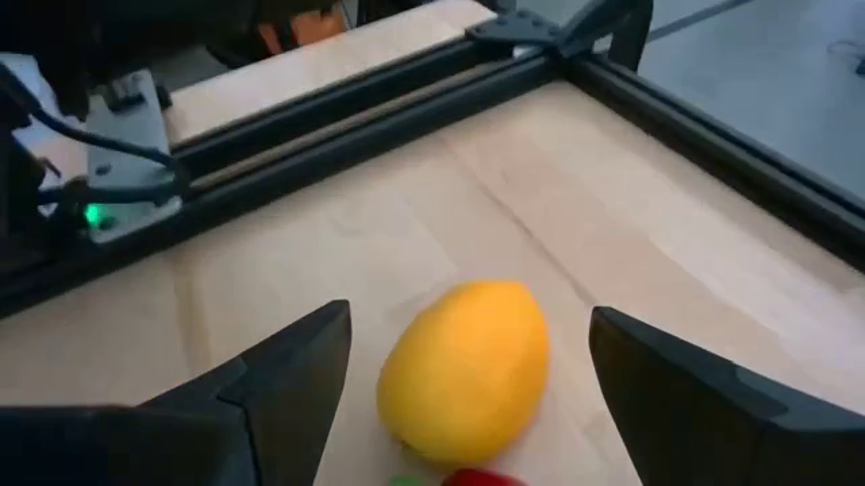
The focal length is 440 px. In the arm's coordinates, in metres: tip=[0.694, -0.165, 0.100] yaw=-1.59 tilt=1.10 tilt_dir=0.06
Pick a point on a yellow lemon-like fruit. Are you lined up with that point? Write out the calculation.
Yellow lemon-like fruit: pixel (466, 371)
Spot straight below the gripper: (489, 395)
Gap right in the picture ≈ -0.006 m
Gap up in the picture ≈ 0.007 m
Picture right, in the arm's axes = (cos(yaw), sin(yaw)) = (cos(-1.59), sin(-1.59)) = (-0.019, -1.000)
Picture up, in the arm's axes = (-sin(yaw), cos(yaw)) = (1.000, -0.019)
Move = gap right × picture right + gap up × picture up = -0.006 × (-0.019, -1.000) + 0.007 × (1.000, -0.019) = (0.007, 0.006) m
Goal = tip + move = (0.694, -0.165) + (0.007, 0.006) = (0.701, -0.159) m
Length of the move = √(0.007² + 0.006²) = 0.009 m
Lined up (within 0.02 m)? 0.009 < 0.02, so yes
